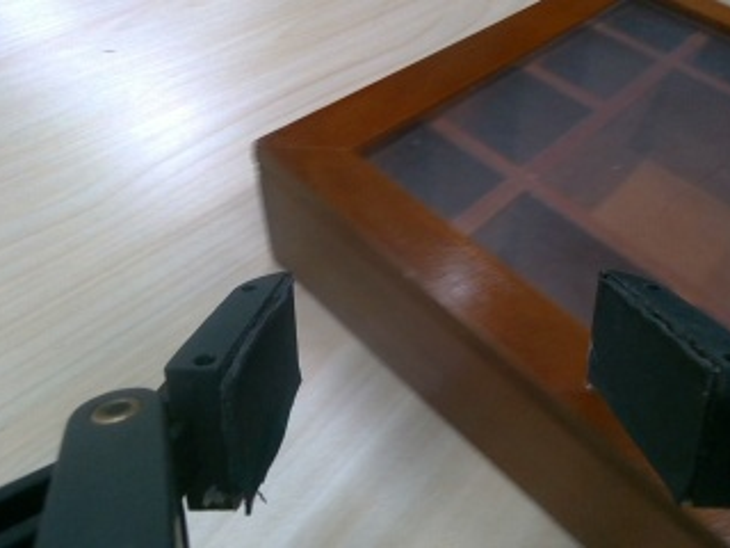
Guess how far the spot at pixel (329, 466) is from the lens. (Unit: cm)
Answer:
Depth: 16.9 cm.
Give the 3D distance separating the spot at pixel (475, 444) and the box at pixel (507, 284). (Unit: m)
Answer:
I get 0.060 m.
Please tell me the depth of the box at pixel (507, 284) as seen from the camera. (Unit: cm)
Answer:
15.0 cm, roughly.
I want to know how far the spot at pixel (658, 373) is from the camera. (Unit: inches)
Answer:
Close to 3.0 in.
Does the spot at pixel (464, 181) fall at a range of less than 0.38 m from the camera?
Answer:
Yep
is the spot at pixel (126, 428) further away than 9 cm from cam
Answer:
Nope
